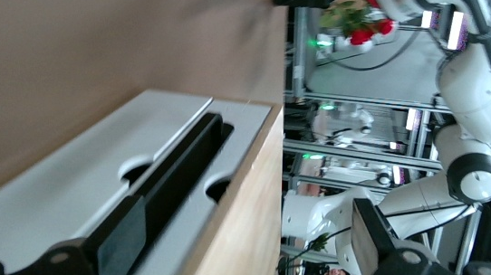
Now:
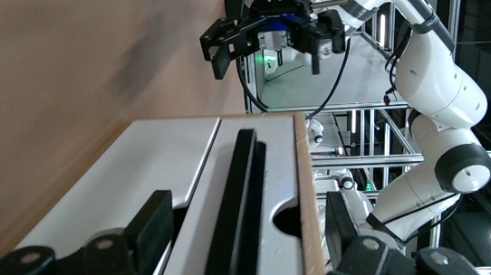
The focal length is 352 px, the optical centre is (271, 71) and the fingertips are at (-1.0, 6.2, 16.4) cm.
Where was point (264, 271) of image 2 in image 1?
[179, 221]
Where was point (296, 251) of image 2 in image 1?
[209, 212]
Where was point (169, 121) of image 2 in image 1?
[172, 94]
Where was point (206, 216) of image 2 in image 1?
[151, 173]
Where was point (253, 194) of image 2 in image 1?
[201, 164]
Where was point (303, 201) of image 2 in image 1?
[236, 177]
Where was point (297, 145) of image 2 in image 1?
[260, 132]
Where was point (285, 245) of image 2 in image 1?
[206, 206]
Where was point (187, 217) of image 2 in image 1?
[145, 172]
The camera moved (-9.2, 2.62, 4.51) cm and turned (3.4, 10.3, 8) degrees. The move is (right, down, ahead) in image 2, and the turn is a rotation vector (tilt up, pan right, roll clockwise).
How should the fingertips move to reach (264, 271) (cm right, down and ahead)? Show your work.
Match in image 1: (179, 221)
Lens distortion: small
Corrected for the turn = (179, 221) rotated by (-3.4, -10.3, -8) degrees = (130, 274)
Parallax in x = 130 − 264 = -134 px
Pixels from centre = 130 − 271 = -141 px
Depth = (focal length × move right − pixels from centre × move ahead) ÷ parallax = (352 × (-9.2) − (-141) × 4.51) ÷ (-134) = (-3238.4 − (-635.91)) ÷ (-134) = -2602.49 ÷ (-134) = 19.4 cm
Right of the camera = (x − centre x) × depth ÷ focal length = (264 − 271) × 19.4 ÷ 352 = -0.4 cm
Down from the camera = (y − centre y) × depth ÷ focal length = (271 − 71) × 19.4 ÷ 352 = 11.0 cm
From the fingertips = (right, down, depth) − fingertips = (-0.4, 11.0, 19.4) − (-1.0, 6.2, 16.4) = (0.6, 4.8, 3.0) cm
Between the fingers? no
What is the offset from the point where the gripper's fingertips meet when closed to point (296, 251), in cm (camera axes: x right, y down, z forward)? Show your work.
Match in image 1: (209, 212)
Lens distortion: small
Corrected for the turn = (209, 212) rotated by (-3.4, -10.3, -8) degrees = (162, 256)
Parallax in x = 162 − 296 = -134 px
Pixels from centre = 162 − 271 = -109 px
Depth = (focal length × move right − pixels from centre × move ahead) ÷ parallax = (352 × (-9.2) − (-109) × 4.51) ÷ (-134) = (-3238.4 − (-491.59)) ÷ (-134) = -2746.81 ÷ (-134) = 20.5 cm
Right of the camera = (x − centre x) × depth ÷ focal length = (296 − 271) × 20.5 ÷ 352 = 1.5 cm
Down from the camera = (y − centre y) × depth ÷ focal length = (251 − 71) × 20.5 ÷ 352 = 10.5 cm
From the fingertips = (right, down, depth) − fingertips = (1.5, 10.5, 20.5) − (-1.0, 6.2, 16.4) = (2.5, 4.3, 4.1) cm
Between the fingers? no
